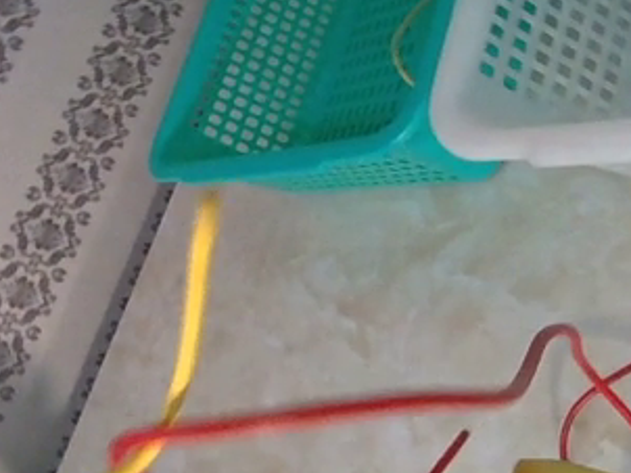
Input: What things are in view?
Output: Two plastic baskets, red and yellow cables, a patterned cloth or wall, and a marbled surface.
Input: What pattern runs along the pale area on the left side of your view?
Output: Grey ornate floral-like motifs in bands
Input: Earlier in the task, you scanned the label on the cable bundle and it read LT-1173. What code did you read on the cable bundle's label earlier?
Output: The label on the cable bundle read LT-1173.
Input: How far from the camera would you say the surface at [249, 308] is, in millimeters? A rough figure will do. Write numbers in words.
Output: six hundred one millimetres
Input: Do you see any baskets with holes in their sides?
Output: Yes, there are baskets with holes in their sides.
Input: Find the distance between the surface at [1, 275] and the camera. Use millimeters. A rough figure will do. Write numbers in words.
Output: seven hundred forty-four millimetres
